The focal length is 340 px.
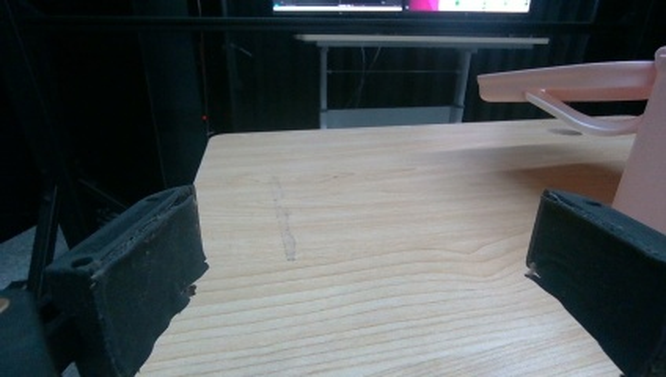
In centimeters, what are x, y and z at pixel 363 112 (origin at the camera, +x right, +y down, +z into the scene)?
(13.8, -32.4, 146.0)

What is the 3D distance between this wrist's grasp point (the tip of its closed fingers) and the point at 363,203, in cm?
21.8

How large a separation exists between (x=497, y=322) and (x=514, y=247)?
0.293ft

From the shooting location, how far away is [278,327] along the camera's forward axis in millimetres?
188

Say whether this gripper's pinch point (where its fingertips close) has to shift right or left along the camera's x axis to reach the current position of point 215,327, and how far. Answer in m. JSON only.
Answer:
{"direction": "left", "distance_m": 0.074}

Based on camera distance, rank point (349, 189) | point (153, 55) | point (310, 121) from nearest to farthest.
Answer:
point (349, 189), point (153, 55), point (310, 121)

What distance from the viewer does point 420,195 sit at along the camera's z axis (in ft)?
1.129

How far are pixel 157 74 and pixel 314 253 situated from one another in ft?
3.348

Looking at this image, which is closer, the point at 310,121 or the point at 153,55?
the point at 153,55

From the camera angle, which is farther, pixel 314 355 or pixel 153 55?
pixel 153 55

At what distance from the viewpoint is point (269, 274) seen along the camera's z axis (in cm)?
23.2

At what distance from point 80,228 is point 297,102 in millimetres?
875

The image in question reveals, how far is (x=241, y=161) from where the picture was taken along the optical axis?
1.402 feet

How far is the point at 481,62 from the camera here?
1.552m

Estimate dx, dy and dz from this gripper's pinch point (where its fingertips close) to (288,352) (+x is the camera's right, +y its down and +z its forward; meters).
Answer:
(-0.033, 0.077, 0.060)

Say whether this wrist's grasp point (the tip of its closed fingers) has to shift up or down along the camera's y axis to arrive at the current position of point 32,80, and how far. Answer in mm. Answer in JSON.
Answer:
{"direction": "up", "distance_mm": 213}

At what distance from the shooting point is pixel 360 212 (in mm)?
313

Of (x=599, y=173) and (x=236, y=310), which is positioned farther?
(x=599, y=173)

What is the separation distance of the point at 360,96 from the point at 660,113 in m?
1.300

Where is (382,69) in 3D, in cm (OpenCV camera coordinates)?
(22.0, -50.8, 146.1)

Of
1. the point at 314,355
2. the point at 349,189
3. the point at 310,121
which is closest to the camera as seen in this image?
the point at 314,355

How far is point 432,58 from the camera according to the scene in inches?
59.09

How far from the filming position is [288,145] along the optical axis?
0.483 meters

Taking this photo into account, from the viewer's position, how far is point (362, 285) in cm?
22.2

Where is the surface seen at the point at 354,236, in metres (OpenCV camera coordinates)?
(0.018, 0.039, 0.276)

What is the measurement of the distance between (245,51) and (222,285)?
1.218 meters

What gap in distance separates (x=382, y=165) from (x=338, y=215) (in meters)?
0.135
